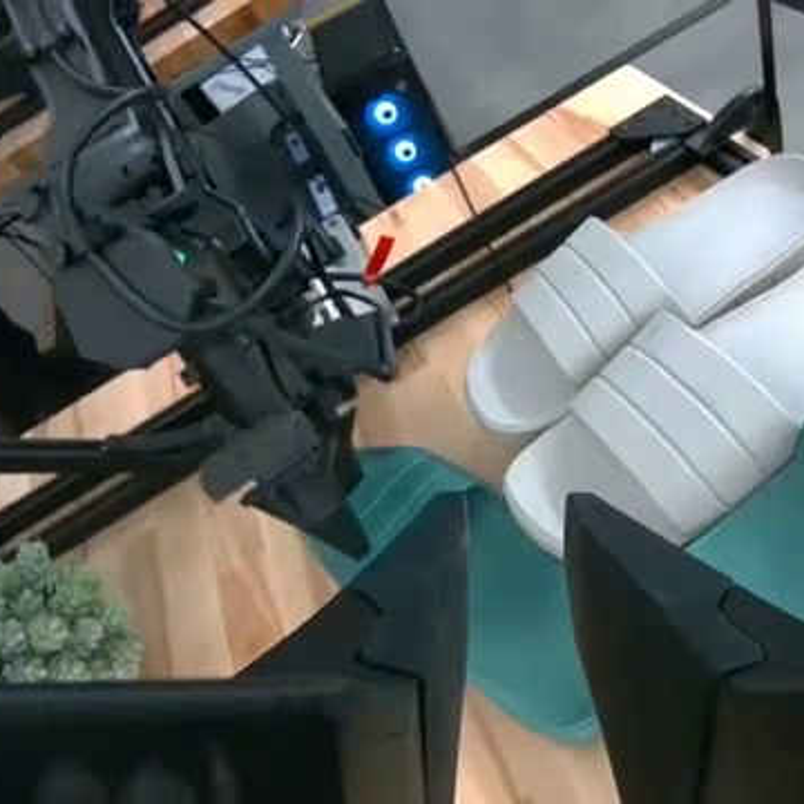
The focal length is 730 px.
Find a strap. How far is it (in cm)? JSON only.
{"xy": [697, 432], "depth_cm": 34.2}
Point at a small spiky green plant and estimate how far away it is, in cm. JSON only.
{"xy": [23, 624], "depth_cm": 41.4}
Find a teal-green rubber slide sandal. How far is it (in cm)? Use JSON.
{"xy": [523, 666], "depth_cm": 39.2}
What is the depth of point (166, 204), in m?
0.358
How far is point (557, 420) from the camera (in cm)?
42.3
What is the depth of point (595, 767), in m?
0.366
